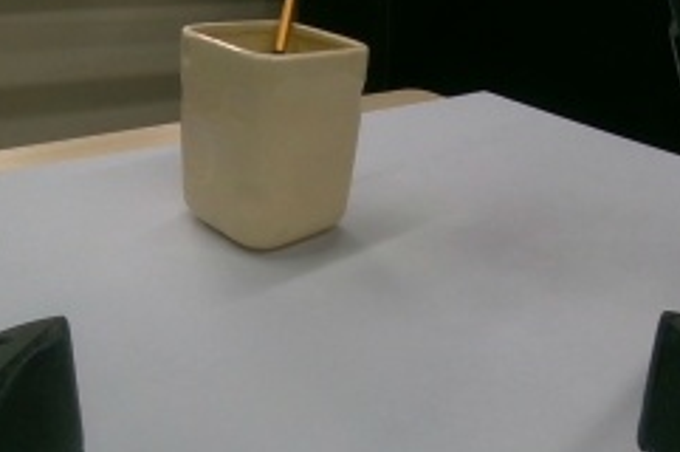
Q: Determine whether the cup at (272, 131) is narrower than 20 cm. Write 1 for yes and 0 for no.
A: 1
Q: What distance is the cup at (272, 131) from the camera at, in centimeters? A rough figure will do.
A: I'd say 31 cm.
